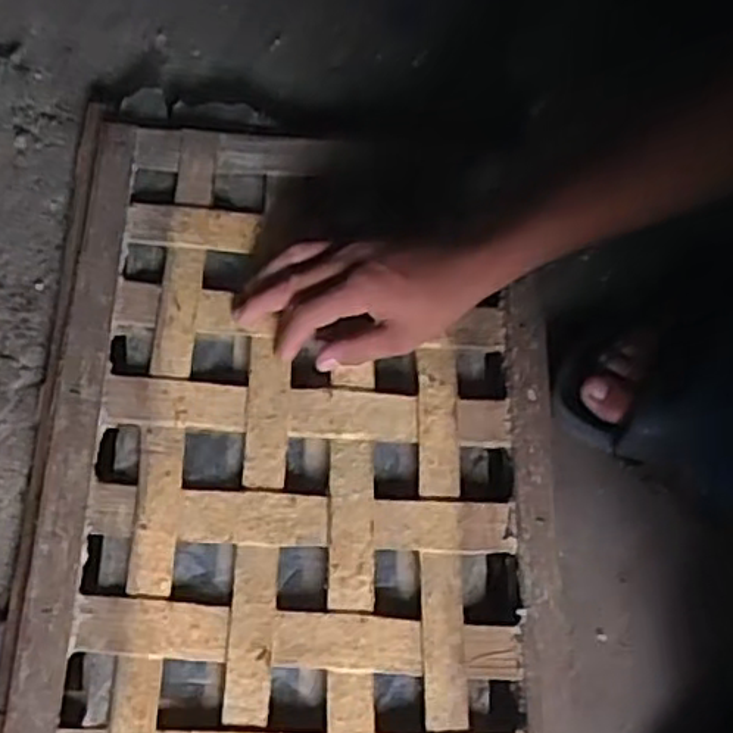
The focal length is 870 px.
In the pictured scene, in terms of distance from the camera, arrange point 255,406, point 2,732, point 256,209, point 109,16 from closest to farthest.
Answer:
point 2,732, point 255,406, point 256,209, point 109,16

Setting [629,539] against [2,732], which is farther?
[629,539]

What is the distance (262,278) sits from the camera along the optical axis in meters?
0.589

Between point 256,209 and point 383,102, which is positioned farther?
point 383,102

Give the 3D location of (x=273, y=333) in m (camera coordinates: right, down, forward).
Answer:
(-0.065, -0.022, 0.599)

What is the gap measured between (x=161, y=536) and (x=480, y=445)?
0.220 metres

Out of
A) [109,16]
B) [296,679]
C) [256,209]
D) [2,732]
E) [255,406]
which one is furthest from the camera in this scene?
[109,16]

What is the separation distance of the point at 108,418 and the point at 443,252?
0.795ft

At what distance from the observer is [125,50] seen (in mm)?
721

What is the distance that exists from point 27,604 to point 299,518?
17.5 cm

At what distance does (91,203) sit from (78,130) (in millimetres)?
93

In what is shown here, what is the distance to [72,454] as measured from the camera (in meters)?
0.534

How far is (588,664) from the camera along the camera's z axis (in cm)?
55.7

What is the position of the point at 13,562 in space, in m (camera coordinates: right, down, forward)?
(-0.227, 0.126, 0.534)

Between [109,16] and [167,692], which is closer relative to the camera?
[167,692]

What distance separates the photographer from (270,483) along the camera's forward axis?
22.02 inches

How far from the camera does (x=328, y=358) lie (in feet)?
1.913

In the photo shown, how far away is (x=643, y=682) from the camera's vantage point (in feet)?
1.853

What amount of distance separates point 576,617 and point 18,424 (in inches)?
15.54

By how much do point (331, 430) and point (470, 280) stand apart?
13.1 centimetres

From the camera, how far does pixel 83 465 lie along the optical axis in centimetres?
53.2

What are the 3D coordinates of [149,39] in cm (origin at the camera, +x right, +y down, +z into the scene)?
(-17.6, -26.2, 71.9)

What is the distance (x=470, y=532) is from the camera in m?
0.559
